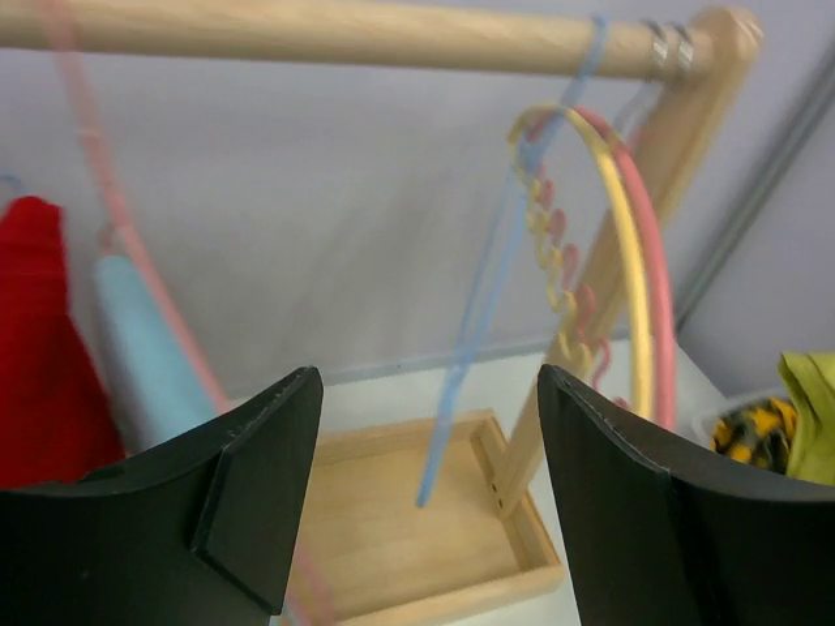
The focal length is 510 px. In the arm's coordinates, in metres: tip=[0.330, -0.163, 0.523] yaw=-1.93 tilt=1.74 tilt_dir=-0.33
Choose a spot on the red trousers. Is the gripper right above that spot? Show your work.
Red trousers: pixel (33, 352)
Spot straight below the gripper: below the image
Offset right in the image: about -0.278 m
Offset up in the image: about 0.166 m
Image right, in the arm's axes = (cos(yaw), sin(yaw)) = (cos(-1.93), sin(-1.93)) = (-0.352, -0.936)
Image up, in the arm's axes = (-sin(yaw), cos(yaw)) = (0.936, -0.352)
Move = offset right * image right + offset up * image up = -0.278 * (-0.352, -0.936) + 0.166 * (0.936, -0.352) = (0.253, 0.202) m
New position = tip + move = (0.330, -0.163) + (0.253, 0.202) = (0.583, 0.039) m
Distance to move = sqrt(0.253^2 + 0.202^2) = 0.324 m
Lined up (within 0.02 m)? 0.324 >= 0.02, so no
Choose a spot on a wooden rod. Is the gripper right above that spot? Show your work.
Wooden rod: pixel (326, 33)
Spot straight below the gripper: below the image
Offset right in the image: about -0.054 m
Offset up in the image: about 0.145 m
Image right, in the arm's axes = (cos(yaw), sin(yaw)) = (cos(-1.93), sin(-1.93)) = (-0.352, -0.936)
Image up, in the arm's axes = (-sin(yaw), cos(yaw)) = (0.936, -0.352)
Move = offset right * image right + offset up * image up = -0.054 * (-0.352, -0.936) + 0.145 * (0.936, -0.352) = (0.155, 0.000) m
New position = tip + move = (0.330, -0.163) + (0.155, 0.000) = (0.485, -0.163) m
Distance to move = sqrt(0.155^2 + 0.000^2) = 0.155 m
Lined up (within 0.02 m)? 0.155 >= 0.02, so no
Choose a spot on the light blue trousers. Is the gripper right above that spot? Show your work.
Light blue trousers: pixel (137, 352)
Spot straight below the gripper: below the image
Offset right in the image: about -0.178 m
Offset up in the image: about 0.138 m
Image right, in the arm's axes = (cos(yaw), sin(yaw)) = (cos(-1.93), sin(-1.93)) = (-0.352, -0.936)
Image up, in the arm's axes = (-sin(yaw), cos(yaw)) = (0.936, -0.352)
Move = offset right * image right + offset up * image up = -0.178 * (-0.352, -0.936) + 0.138 * (0.936, -0.352) = (0.192, 0.118) m
New position = tip + move = (0.330, -0.163) + (0.192, 0.118) = (0.522, -0.045) m
Distance to move = sqrt(0.192^2 + 0.118^2) = 0.225 m
Lined up (within 0.02 m)? 0.225 >= 0.02, so no
